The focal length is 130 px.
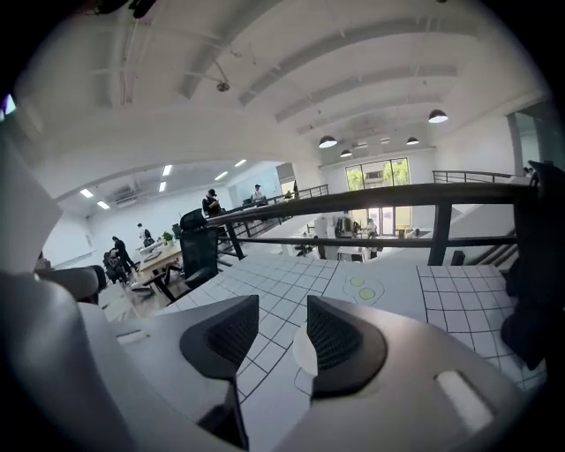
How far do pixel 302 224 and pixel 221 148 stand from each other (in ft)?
10.746

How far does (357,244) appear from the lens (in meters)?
0.576

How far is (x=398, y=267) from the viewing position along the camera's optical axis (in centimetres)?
37.6

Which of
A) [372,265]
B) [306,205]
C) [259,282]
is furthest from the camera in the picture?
[306,205]

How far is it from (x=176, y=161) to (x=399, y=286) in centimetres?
302.9

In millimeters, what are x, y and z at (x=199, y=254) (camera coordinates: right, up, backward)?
(-794, -251, -1147)

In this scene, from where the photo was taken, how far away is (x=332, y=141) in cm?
300.1

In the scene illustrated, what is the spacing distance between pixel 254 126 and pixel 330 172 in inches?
165.15

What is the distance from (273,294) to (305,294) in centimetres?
11.7

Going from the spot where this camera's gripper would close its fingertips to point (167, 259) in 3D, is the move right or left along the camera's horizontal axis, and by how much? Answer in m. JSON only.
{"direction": "left", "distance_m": 1.382}

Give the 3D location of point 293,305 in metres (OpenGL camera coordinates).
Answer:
(0.033, -0.235, -0.376)

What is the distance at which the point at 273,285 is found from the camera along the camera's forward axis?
490 mm

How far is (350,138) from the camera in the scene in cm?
465.2

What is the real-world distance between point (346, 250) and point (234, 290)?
550.5 centimetres

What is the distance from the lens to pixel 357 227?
6.501 metres

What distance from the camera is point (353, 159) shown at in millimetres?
5172

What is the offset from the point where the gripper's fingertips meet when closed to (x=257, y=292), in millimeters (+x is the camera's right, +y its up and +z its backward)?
(-89, -189, -364)

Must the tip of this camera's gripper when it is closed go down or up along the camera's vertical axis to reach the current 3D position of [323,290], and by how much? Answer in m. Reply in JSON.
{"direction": "down", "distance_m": 0.150}

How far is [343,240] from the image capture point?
61.6 centimetres

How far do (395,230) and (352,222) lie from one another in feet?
7.367

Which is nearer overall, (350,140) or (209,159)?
(209,159)

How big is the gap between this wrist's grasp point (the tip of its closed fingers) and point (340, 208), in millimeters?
527

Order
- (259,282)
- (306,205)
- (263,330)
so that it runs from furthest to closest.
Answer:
(306,205) → (259,282) → (263,330)

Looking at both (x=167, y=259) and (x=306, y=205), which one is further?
(x=167, y=259)

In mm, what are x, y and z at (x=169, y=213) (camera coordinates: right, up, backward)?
(-5265, 717, -5115)

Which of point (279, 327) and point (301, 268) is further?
point (301, 268)

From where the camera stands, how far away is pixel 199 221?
1141 mm
